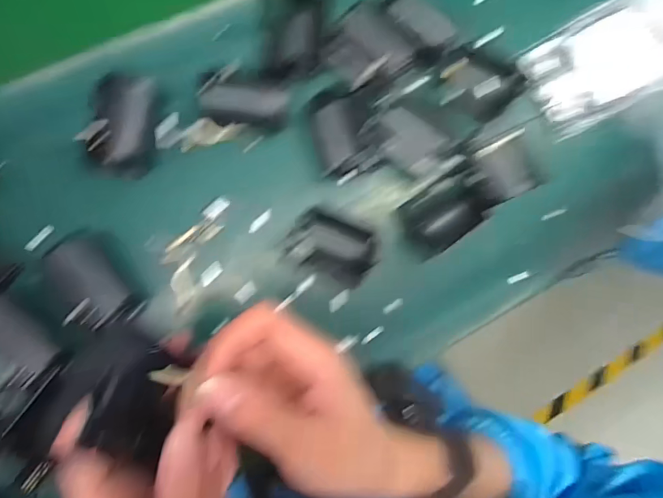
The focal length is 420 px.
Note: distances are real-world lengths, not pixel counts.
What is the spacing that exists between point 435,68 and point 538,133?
0.404 feet

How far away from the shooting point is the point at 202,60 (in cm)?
33.9

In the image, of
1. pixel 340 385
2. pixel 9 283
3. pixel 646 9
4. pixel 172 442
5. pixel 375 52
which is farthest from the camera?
pixel 646 9

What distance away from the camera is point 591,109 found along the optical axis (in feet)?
1.299

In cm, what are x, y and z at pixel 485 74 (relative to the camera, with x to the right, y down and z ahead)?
(14.5, -16.4, 39.2)

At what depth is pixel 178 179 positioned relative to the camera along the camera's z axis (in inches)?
13.89

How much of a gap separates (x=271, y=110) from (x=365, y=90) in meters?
0.081

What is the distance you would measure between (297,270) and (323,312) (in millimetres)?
43

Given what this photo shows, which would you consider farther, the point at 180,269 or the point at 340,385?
the point at 180,269

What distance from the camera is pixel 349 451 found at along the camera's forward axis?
215 millimetres

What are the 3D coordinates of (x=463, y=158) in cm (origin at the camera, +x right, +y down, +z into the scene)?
(11.8, -8.2, 37.3)

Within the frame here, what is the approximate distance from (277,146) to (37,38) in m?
0.519

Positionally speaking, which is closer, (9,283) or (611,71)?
(9,283)

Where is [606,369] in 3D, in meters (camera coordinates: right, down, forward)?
(0.769, 0.337, 1.161)

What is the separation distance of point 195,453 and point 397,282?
8.99 inches

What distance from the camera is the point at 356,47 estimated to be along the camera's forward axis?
0.344m

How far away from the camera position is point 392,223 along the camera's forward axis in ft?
1.235

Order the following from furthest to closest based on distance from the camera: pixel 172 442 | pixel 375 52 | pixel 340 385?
pixel 375 52 → pixel 340 385 → pixel 172 442

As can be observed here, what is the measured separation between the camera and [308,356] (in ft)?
0.712

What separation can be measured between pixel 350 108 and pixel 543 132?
198mm

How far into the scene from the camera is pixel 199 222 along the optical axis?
0.344m

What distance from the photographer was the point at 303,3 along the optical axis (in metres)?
0.356

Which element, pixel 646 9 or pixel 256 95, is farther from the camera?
pixel 646 9
